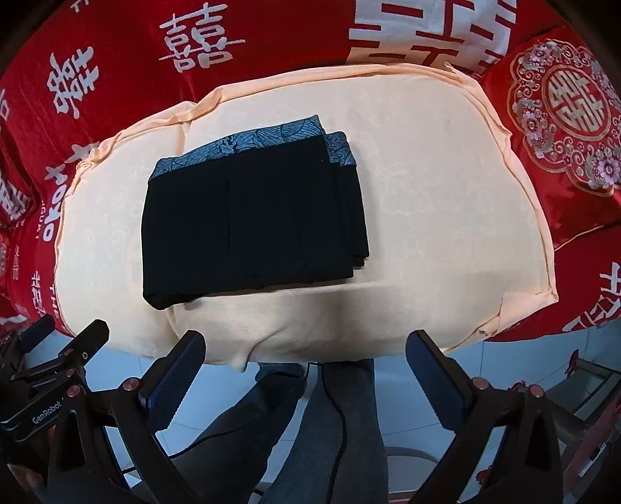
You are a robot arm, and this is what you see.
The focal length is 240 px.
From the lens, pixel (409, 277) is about 11.3 in away.
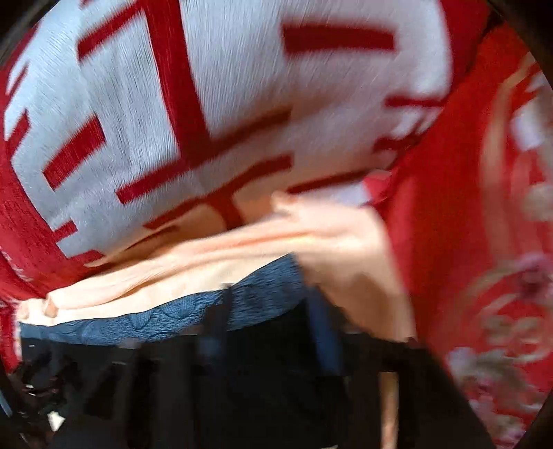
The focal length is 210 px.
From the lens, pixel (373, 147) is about 6.1 in away.
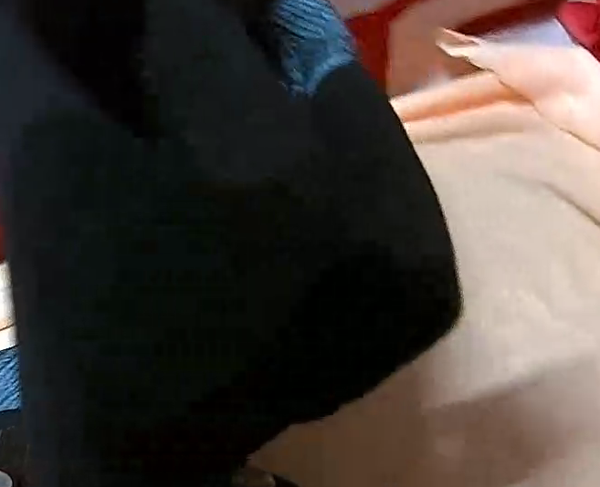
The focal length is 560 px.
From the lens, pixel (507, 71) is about 10.0 in away.
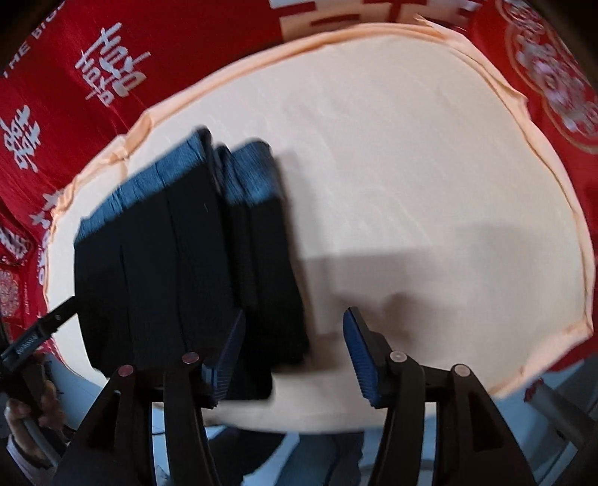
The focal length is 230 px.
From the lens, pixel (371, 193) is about 7.2 in away.
